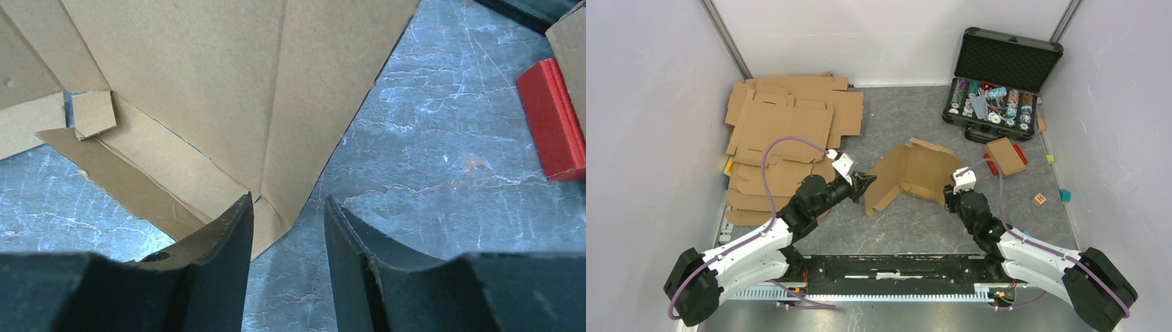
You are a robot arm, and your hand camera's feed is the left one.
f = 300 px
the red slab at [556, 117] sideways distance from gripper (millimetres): right 180
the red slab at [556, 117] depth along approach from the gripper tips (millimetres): 70
